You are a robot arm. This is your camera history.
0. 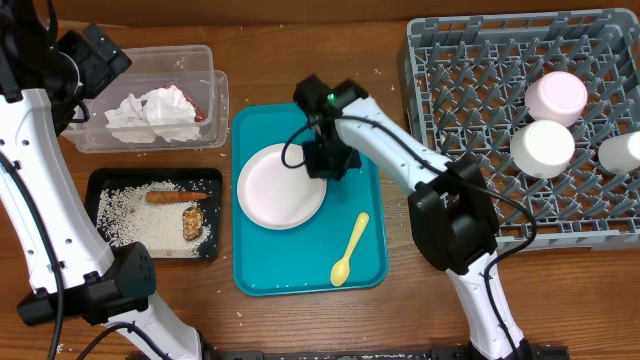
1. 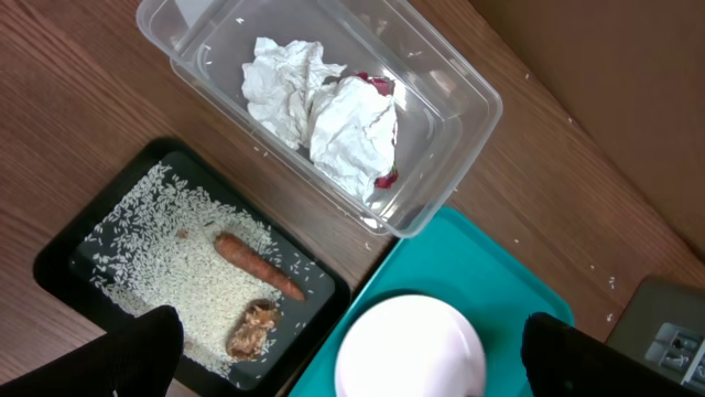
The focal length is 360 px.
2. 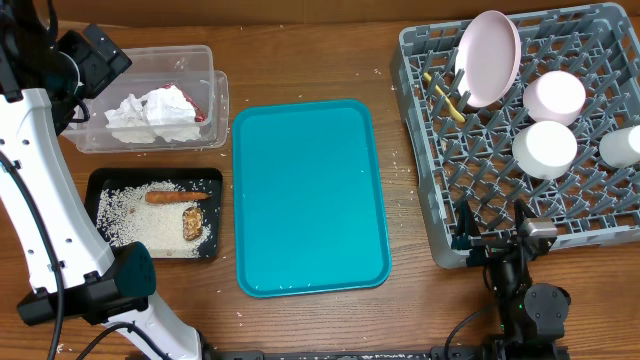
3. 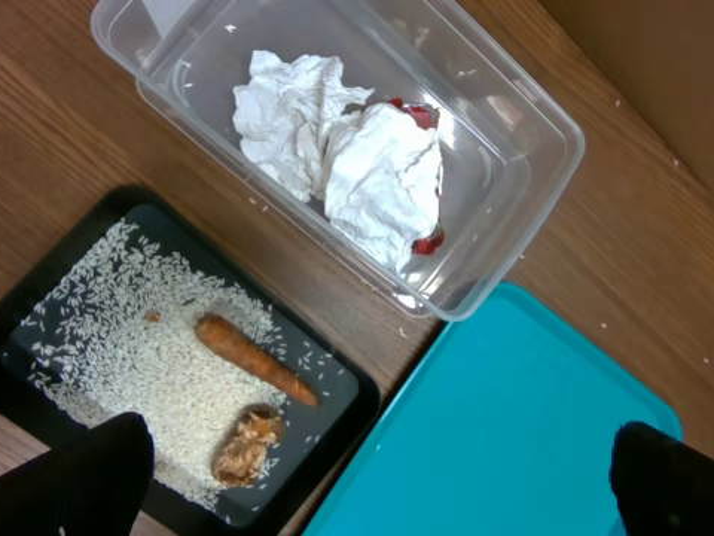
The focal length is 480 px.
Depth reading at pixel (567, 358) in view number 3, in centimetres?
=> 47.8
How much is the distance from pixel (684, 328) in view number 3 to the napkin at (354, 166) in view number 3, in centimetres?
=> 41.3
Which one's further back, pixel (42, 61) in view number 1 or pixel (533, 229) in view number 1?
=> pixel (533, 229) in view number 1
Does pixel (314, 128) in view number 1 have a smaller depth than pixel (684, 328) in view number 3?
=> Yes.
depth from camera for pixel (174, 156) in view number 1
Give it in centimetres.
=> 38.8
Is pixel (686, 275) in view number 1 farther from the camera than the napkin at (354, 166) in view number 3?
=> Yes.
